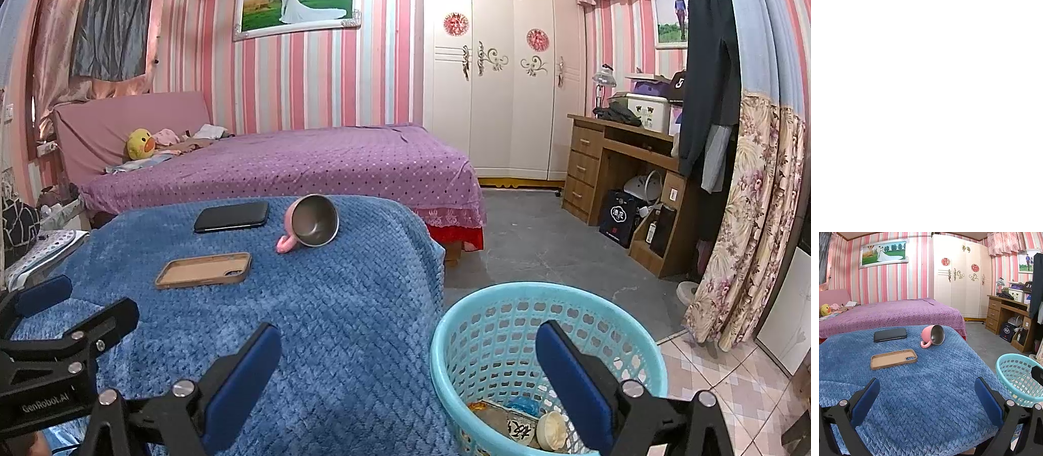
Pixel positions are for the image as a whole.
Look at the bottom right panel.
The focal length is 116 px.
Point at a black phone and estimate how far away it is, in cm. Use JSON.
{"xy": [890, 334], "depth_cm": 50.0}
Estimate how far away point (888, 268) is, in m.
2.352
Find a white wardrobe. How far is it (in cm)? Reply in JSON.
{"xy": [960, 283], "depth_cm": 227.8}
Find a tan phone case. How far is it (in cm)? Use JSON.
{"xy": [893, 359], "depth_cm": 36.3}
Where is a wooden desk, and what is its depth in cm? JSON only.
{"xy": [1007, 315], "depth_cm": 176.5}
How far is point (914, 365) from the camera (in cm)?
33.8
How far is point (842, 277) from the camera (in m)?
2.013
